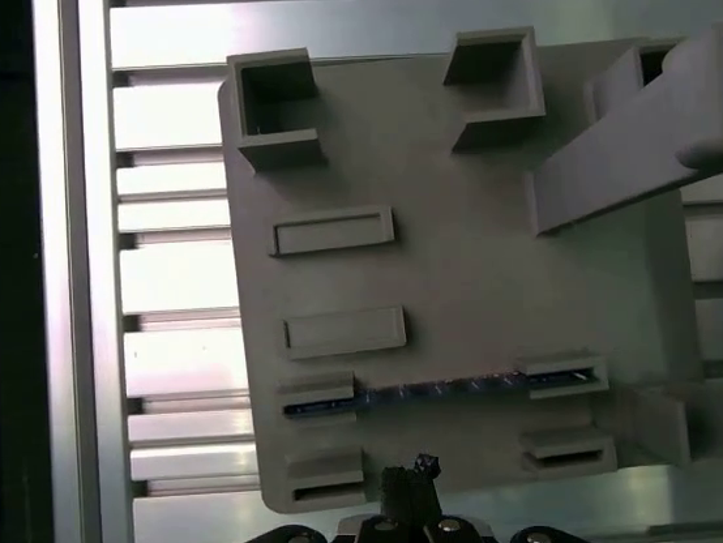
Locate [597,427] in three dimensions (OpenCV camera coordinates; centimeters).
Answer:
(11.2, 7.4, 24.0)

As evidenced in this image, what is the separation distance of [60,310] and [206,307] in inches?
2.75

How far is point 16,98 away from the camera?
3.537ft

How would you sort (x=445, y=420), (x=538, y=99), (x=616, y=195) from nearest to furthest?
(x=616, y=195), (x=538, y=99), (x=445, y=420)

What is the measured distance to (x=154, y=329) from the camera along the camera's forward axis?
0.826ft

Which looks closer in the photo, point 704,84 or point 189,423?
point 704,84

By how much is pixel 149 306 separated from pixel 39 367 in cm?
99.1

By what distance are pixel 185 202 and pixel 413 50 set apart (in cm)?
13.3

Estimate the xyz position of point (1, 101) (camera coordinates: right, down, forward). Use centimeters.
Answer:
(-73.7, -34.9, 108.0)

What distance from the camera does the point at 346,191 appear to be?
9.69 inches

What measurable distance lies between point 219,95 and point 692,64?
0.667ft

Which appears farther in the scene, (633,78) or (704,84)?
(633,78)

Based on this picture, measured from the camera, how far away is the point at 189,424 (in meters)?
0.247

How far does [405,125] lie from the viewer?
248mm

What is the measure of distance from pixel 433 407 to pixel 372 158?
0.398 feet

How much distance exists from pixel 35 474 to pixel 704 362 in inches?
47.25

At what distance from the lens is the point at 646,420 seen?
22.6cm

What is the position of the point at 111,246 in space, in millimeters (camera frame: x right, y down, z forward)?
(-120, -12, 252)

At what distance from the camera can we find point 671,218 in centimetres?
24.7

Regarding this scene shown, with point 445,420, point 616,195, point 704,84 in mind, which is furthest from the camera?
point 445,420

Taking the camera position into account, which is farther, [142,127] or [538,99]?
[142,127]

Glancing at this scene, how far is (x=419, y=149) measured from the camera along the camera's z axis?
0.810ft

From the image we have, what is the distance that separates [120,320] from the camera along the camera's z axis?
250 millimetres
